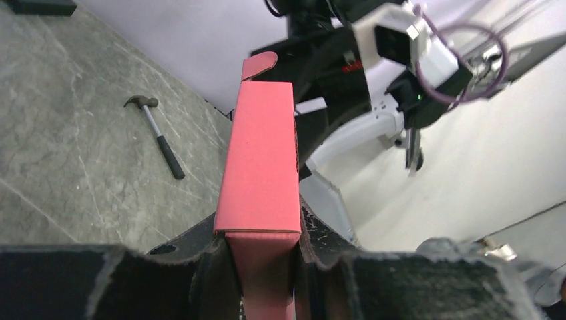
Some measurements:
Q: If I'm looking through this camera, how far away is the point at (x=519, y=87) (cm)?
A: 117.2 centimeters
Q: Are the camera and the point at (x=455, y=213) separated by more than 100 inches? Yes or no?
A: no
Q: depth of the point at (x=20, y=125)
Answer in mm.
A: 322 millimeters
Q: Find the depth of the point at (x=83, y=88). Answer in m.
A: 0.426 meters
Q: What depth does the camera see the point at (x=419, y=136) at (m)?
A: 0.881 meters
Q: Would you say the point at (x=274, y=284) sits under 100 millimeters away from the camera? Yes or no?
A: yes
